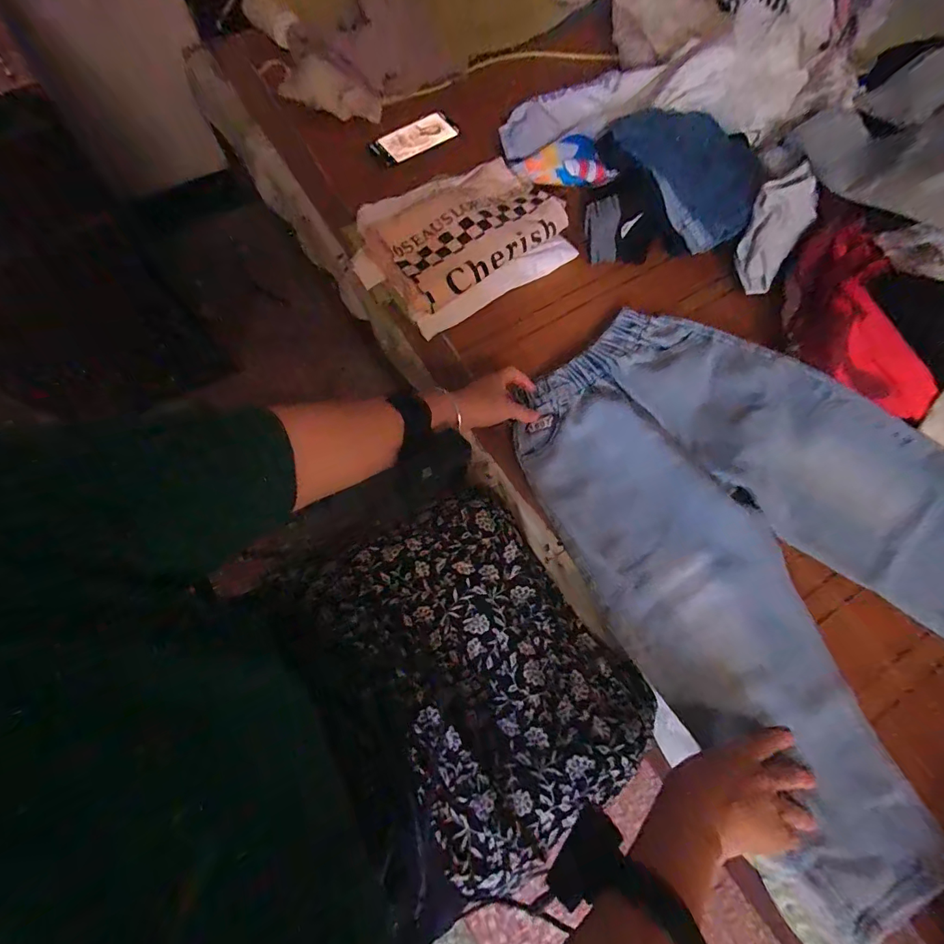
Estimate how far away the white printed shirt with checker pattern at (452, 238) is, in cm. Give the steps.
Opposite edges: (366, 289), (549, 192)
Real size: about 32.3 cm
Size in pixels = sqrt((549 - 366)^2 + (289 - 192)^2) = 207 px
Focal length: about 450 px
Depth = focal length * real size / size in pixels = 450 * 32.3 / 207 = 70.2 cm
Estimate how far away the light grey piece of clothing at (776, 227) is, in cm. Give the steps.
Opposite edges: (811, 168), (739, 279)
Real size: about 18.7 cm
Size in pixels = sqrt((811 - 739)^2 + (279 - 168)^2) = 132 px
Depth = focal length * real size / size in pixels = 450 * 18.7 / 132 = 63.8 cm
